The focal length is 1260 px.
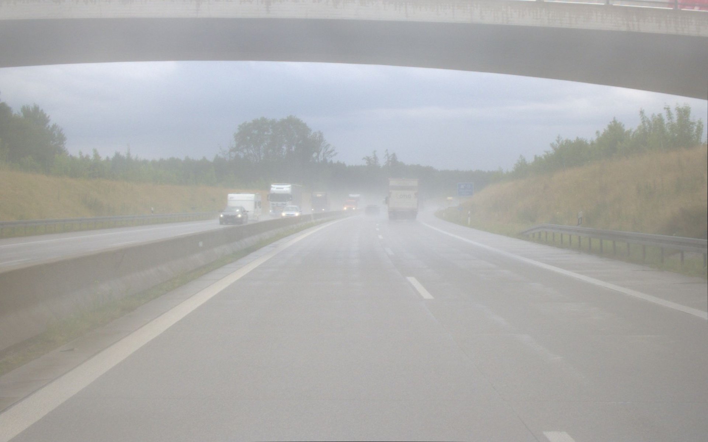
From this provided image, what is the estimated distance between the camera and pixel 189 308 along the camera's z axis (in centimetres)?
1809

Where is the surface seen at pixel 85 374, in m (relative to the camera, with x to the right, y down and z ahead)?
(-2.34, 1.38, 11.12)

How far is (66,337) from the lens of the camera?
13558mm

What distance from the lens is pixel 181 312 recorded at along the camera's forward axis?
17.2 m

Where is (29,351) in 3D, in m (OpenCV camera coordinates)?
(-3.22, 1.35, 12.66)

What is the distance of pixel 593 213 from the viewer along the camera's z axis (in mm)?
44675

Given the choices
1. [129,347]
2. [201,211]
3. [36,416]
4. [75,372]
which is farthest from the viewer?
[201,211]

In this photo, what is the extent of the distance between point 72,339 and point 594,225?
3304 cm

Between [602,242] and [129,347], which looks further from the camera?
[602,242]

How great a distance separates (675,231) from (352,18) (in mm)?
16523

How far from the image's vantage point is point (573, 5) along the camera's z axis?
36194 millimetres

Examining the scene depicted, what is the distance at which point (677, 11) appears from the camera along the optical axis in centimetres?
3606

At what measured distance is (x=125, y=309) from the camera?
54.2 feet

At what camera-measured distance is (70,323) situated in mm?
14411

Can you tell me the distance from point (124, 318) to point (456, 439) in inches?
349

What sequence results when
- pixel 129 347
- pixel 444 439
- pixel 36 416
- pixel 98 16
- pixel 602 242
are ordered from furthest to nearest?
pixel 602 242, pixel 98 16, pixel 129 347, pixel 36 416, pixel 444 439

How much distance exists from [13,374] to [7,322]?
4.89 ft

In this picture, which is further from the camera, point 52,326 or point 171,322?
point 171,322

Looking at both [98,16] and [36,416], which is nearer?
[36,416]

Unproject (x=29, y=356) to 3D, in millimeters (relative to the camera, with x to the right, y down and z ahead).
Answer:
(-3169, 1372, 12435)

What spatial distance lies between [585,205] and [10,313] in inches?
1342

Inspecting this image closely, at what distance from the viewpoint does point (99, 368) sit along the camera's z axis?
11599mm

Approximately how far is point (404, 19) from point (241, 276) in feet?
43.0
